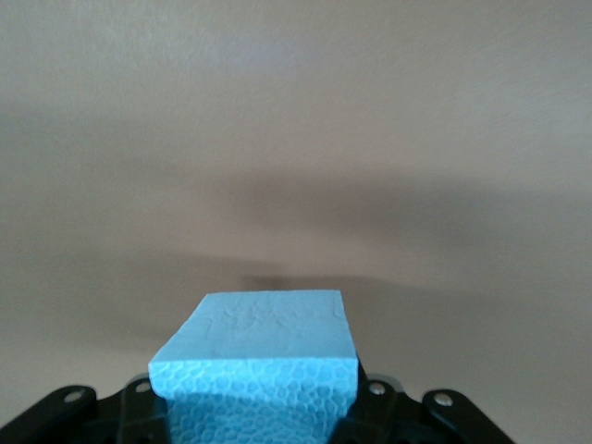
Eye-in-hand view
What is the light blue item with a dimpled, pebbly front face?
It looks like a block of foam.
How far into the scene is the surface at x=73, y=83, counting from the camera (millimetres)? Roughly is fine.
Approx. 173 millimeters.
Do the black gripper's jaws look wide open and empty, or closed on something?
They look closed on something held between them.
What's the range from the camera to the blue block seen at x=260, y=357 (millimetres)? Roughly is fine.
Approx. 107 millimeters.
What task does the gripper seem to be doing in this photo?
It seems to be gripping and holding a block.
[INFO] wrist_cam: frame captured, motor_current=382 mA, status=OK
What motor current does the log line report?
The log line reports a motor current of 382 mA.
